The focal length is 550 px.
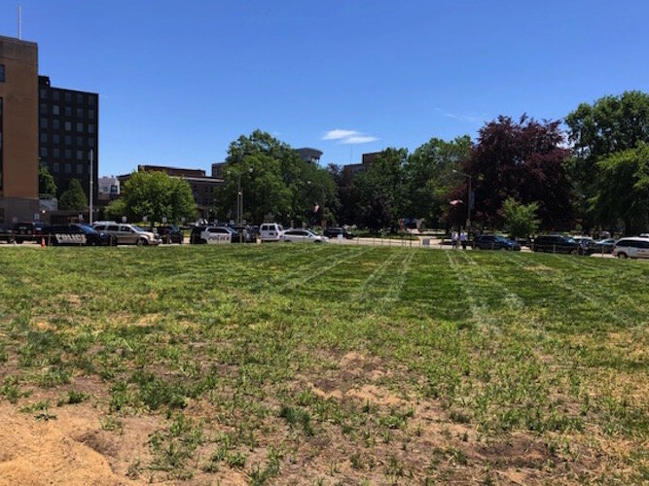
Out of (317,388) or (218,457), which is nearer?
(218,457)

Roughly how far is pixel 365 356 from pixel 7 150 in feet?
218

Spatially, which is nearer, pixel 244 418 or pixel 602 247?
pixel 244 418

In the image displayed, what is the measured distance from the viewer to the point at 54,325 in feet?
29.3

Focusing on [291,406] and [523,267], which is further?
[523,267]

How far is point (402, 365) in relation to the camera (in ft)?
23.3

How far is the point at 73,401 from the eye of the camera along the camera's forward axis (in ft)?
17.4

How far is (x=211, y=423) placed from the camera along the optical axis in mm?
4915

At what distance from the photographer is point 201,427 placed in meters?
4.80

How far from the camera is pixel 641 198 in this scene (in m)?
54.0

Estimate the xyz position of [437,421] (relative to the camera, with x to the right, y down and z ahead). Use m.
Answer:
(1.06, 1.68, 5.14)

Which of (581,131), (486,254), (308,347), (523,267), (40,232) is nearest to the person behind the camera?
(308,347)

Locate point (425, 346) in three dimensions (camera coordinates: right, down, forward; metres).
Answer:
(1.51, 1.55, 8.19)

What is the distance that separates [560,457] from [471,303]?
8645mm

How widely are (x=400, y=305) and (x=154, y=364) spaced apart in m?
6.75

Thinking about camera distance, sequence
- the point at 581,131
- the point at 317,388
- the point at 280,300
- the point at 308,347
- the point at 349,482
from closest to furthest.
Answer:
1. the point at 349,482
2. the point at 317,388
3. the point at 308,347
4. the point at 280,300
5. the point at 581,131

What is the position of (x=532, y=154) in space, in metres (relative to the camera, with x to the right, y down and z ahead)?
(23.99, -10.25, 63.14)

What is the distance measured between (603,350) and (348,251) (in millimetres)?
27725

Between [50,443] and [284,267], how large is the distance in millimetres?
17601

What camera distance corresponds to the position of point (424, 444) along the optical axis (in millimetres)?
4632

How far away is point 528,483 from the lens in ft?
13.1

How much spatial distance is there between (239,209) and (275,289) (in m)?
65.4

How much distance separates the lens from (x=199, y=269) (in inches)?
796
